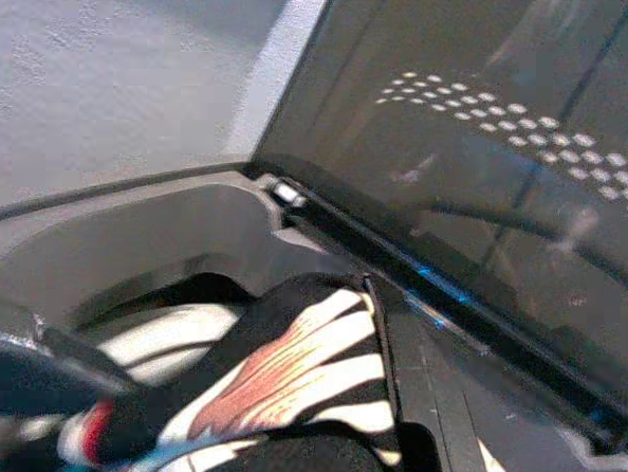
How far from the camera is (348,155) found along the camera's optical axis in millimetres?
371

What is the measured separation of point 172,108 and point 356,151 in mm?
245

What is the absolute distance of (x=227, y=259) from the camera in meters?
0.372

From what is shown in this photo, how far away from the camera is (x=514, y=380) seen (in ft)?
1.039

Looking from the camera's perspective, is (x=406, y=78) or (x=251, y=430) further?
(x=406, y=78)

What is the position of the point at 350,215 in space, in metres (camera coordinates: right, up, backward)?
(0.032, 0.018, -0.375)

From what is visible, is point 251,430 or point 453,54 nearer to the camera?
point 251,430

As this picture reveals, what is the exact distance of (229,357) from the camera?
0.284 ft

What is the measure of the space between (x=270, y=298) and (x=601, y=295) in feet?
0.949

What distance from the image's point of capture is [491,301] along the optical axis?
0.331m

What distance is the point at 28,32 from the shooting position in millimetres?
335

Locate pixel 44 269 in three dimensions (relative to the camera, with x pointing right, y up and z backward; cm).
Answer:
(-14.6, -1.8, -23.3)

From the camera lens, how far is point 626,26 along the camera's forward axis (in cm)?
26.6

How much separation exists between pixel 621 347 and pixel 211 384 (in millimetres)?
318

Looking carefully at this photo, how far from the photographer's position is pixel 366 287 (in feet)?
0.334

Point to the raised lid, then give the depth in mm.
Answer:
(484, 175), 321 mm

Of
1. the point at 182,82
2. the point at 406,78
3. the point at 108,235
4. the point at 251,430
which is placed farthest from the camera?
the point at 182,82

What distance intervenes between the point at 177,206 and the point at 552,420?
311mm
